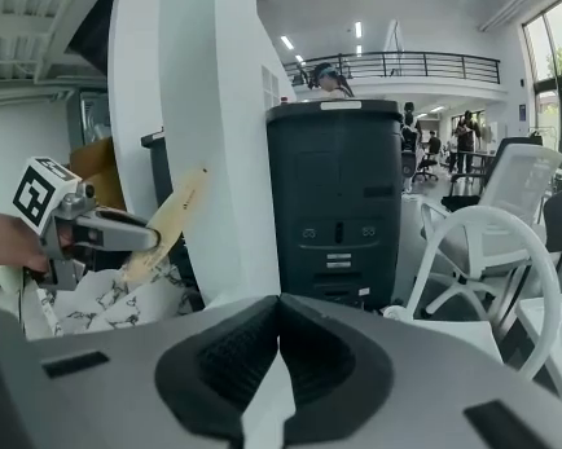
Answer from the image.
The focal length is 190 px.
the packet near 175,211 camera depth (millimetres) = 225
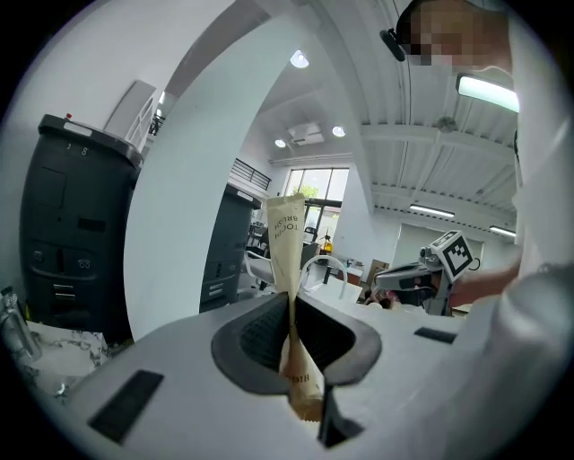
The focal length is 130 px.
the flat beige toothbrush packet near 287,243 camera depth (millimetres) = 108
